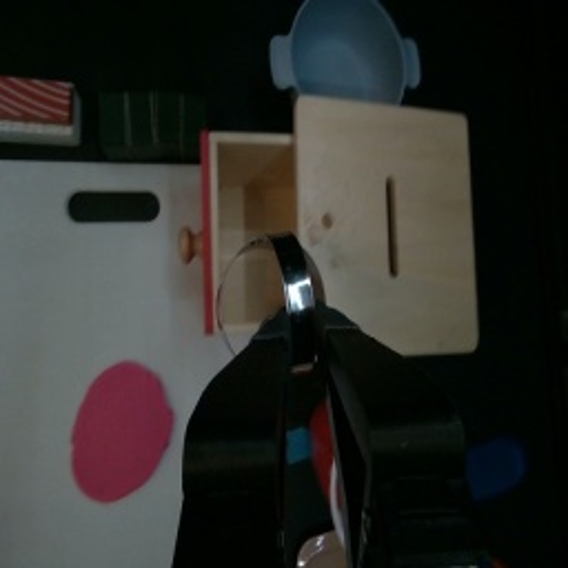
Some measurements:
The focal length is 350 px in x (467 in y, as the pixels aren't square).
the point at (218,400) depth value: 3.1 inches
the point at (369,249) z-depth: 10.1 inches
the point at (218,400)–the point at (262,205) distance: 11.2 inches
camera-to-point at (52,473) distance: 11.8 inches
